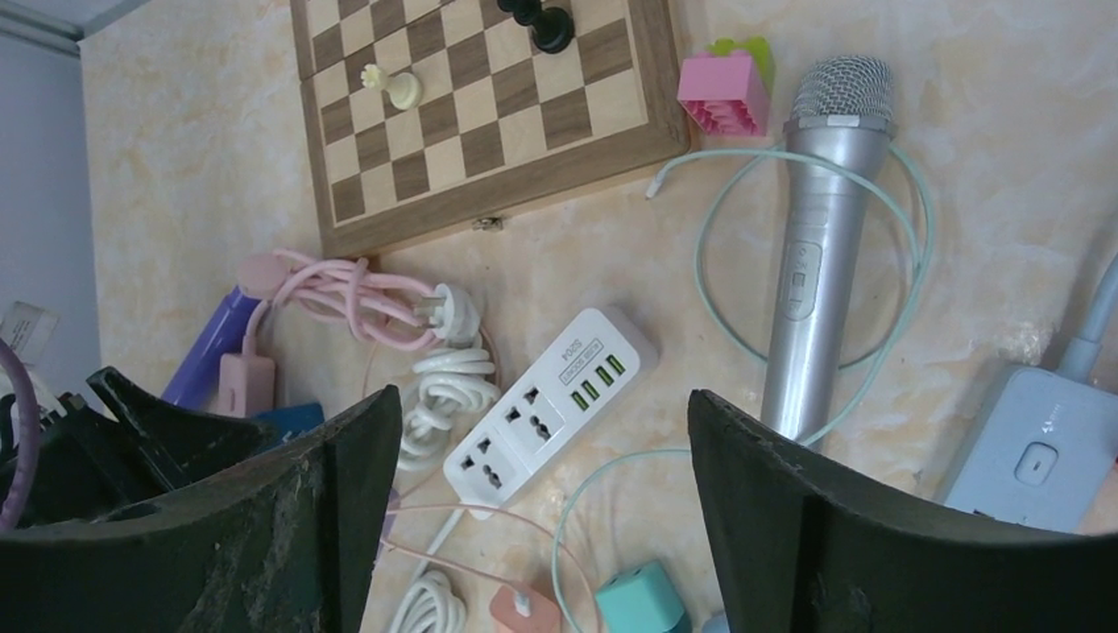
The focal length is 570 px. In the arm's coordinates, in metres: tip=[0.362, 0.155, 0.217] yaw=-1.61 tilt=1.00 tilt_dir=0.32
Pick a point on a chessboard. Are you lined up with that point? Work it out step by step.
Chessboard: at (533, 124)
Spot straight below the gripper: (716, 368)
Gap right in the picture ≈ -0.103 m
Gap up in the picture ≈ 0.148 m
Picture right, in the arm's axes = (cos(yaw), sin(yaw)) = (cos(-1.61), sin(-1.61)) = (-0.039, -0.999)
Picture up, in the arm's axes = (-sin(yaw), cos(yaw)) = (0.999, -0.039)
Move = gap right * picture right + gap up * picture up = -0.103 * (-0.039, -0.999) + 0.148 * (0.999, -0.039) = (0.152, 0.097) m
Goal = tip + move = (0.362, 0.155) + (0.152, 0.097) = (0.514, 0.252) m
Distance to move = sqrt(0.152^2 + 0.097^2) = 0.180 m
Lined up (within 0.02 m)? 0.180 >= 0.02, so no
